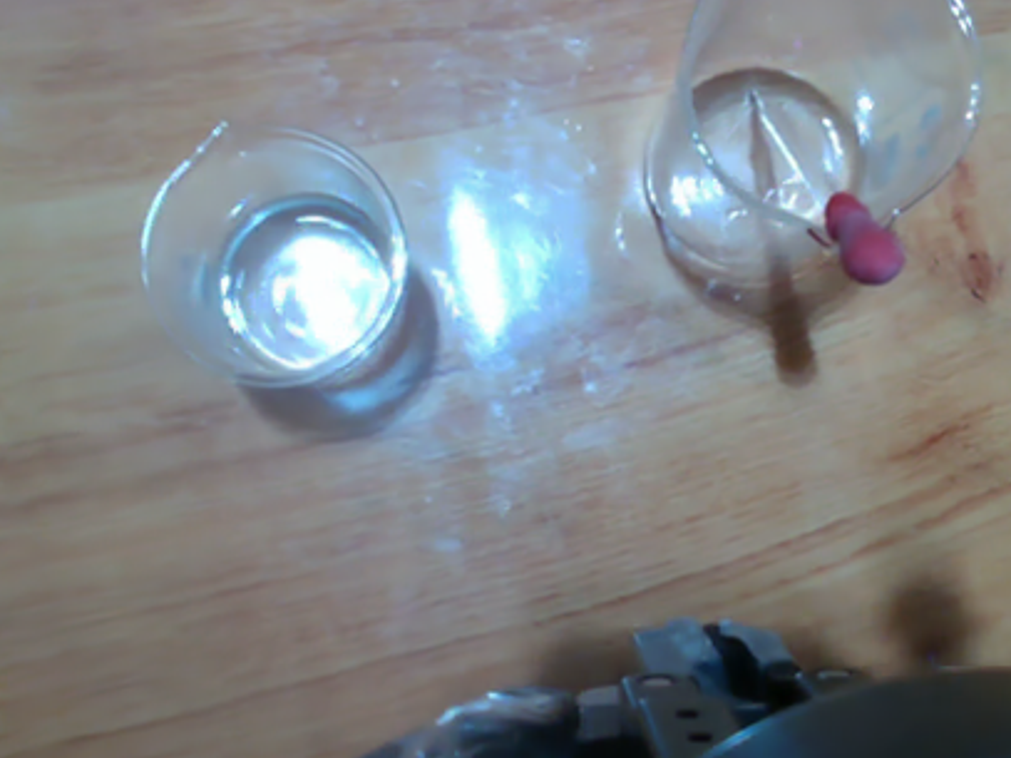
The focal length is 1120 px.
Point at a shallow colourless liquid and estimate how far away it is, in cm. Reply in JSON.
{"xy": [304, 284], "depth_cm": 38.7}
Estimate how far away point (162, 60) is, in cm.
39.7
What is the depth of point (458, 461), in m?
0.39
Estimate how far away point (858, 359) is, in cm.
39.5
